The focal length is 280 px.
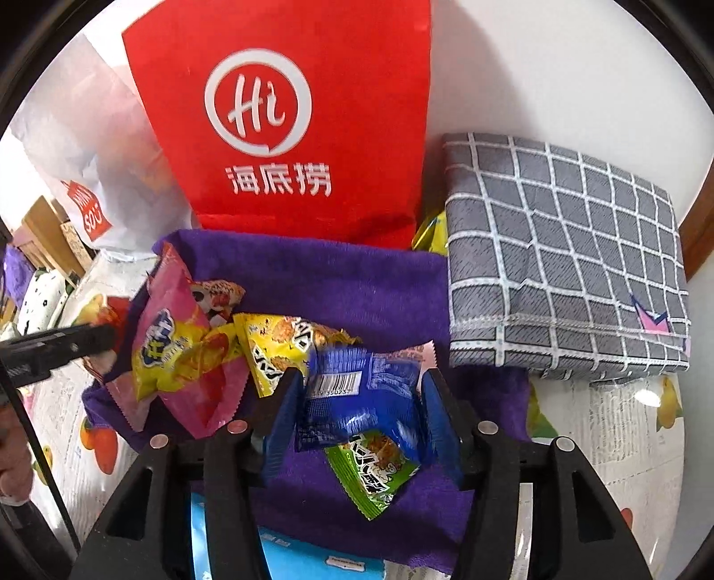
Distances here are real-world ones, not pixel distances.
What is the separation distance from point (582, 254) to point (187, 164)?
1.166ft

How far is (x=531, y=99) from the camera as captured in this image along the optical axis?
0.585 feet

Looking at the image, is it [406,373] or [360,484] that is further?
[360,484]

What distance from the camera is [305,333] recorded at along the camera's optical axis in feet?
0.50

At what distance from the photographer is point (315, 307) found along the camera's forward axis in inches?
8.82

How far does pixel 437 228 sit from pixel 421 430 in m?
0.18

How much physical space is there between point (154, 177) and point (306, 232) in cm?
18.7

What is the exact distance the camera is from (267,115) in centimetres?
14.3

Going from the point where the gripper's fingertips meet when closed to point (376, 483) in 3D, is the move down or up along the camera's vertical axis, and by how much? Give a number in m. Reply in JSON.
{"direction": "down", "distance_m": 0.058}

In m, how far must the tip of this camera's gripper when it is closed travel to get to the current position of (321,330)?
0.04

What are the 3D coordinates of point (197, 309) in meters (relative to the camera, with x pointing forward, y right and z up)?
(0.162, -0.112, -0.004)

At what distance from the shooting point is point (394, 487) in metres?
0.12

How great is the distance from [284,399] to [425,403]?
53mm

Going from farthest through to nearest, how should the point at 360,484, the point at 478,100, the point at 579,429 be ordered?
the point at 478,100, the point at 579,429, the point at 360,484

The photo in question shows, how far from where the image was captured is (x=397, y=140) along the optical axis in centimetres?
15.2

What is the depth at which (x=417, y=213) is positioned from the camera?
209 millimetres

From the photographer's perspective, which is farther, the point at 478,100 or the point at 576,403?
the point at 478,100

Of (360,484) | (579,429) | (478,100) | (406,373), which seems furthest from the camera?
(478,100)

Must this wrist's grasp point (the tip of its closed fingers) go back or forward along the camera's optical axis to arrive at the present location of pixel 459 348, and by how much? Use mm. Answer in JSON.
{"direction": "forward", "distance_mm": 35}

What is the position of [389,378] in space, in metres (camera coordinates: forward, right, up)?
(0.099, 0.010, -0.028)

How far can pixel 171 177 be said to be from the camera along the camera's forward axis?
0.727 ft

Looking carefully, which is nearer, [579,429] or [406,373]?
[406,373]

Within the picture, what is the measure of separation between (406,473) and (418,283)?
142 millimetres

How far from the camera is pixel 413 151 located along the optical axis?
0.16m

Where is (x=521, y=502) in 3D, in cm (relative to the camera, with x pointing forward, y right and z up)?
(13.2, 11.3, -14.1)

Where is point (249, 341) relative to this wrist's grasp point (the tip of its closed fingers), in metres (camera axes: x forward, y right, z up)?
(0.043, -0.077, 0.011)

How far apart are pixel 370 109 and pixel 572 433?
0.909 feet
